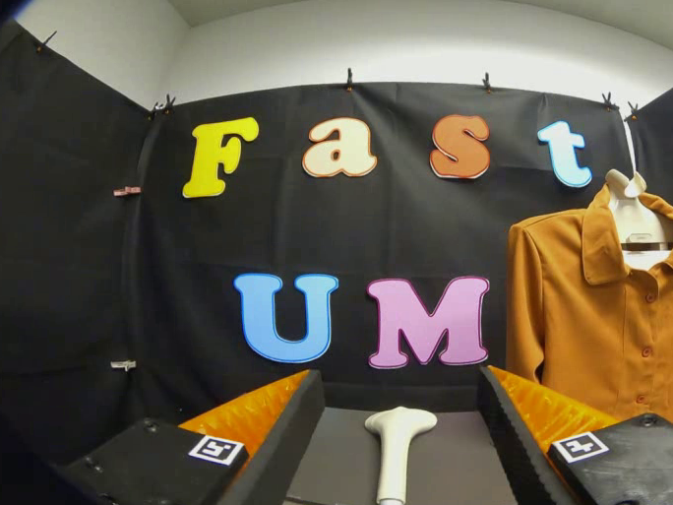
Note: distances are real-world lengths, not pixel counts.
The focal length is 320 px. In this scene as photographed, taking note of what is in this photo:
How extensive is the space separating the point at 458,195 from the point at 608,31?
1.630m

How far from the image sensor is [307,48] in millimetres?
1111

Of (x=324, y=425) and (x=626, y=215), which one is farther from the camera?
(x=324, y=425)

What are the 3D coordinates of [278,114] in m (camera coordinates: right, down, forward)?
(-0.228, -0.554, 1.049)

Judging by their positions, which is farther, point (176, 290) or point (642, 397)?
point (176, 290)

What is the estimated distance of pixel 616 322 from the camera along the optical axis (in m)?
0.315

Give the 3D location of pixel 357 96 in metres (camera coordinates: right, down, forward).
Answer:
(0.050, -0.625, 1.014)

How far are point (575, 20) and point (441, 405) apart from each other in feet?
7.204

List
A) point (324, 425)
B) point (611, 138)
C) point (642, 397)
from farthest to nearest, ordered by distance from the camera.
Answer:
1. point (611, 138)
2. point (324, 425)
3. point (642, 397)

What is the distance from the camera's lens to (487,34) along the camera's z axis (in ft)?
3.246

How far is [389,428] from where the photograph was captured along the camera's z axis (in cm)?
40.6

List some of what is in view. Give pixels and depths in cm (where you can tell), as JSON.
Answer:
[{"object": "orange button-up shirt", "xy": [618, 314], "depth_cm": 31.5}, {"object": "white hanger", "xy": [636, 215]}, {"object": "white garment steamer", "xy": [396, 452], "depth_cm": 35.0}]

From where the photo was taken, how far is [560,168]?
2.800 ft

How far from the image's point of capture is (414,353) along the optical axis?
87.5 centimetres

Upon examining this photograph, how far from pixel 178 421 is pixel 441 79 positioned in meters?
1.812

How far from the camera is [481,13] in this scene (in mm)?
1004

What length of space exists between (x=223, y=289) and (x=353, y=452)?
73.2 centimetres

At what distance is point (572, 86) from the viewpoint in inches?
35.49
